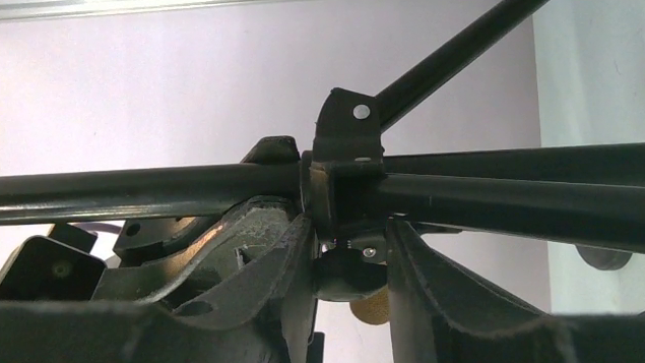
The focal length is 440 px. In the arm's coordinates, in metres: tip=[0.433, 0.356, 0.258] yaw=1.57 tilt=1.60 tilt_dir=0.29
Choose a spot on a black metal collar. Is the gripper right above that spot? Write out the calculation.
Black metal collar: pixel (340, 162)
Spot straight below the gripper: (351, 221)
Gap right in the image ~ -0.019 m
Gap up in the image ~ -0.014 m (measured in the arm's xy plane; from this camera angle, the point appears above the landing spot)
Image right, in the arm's axes = (cos(yaw), sin(yaw)) = (cos(1.57), sin(1.57)) = (0.001, 1.000)
Image up, in the arm's axes = (-sin(yaw), cos(yaw)) = (-1.000, 0.001)
Move = gap right * image right + gap up * image up = -0.019 * (0.001, 1.000) + (-0.014) * (-1.000, 0.001) = (0.014, -0.019) m
Goal = tip + move = (0.433, 0.356) + (0.014, -0.019) = (0.447, 0.337) m
Length of the move = sqrt(0.014**2 + (-0.019)**2) = 0.024 m
Lined up (within 0.02 m)? 0.024 >= 0.02, so no
